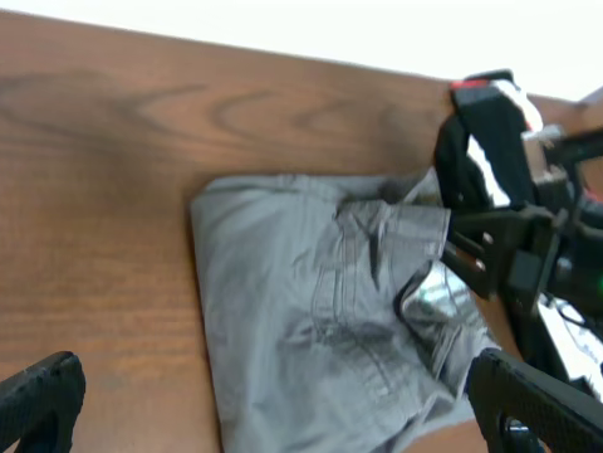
the surface at (91, 171)/the surface at (342, 98) closer to camera: the surface at (91, 171)
the surface at (449, 240)/the surface at (515, 227) closer to camera: the surface at (515, 227)
the surface at (101, 63)/the surface at (170, 368) closer to camera: the surface at (170, 368)
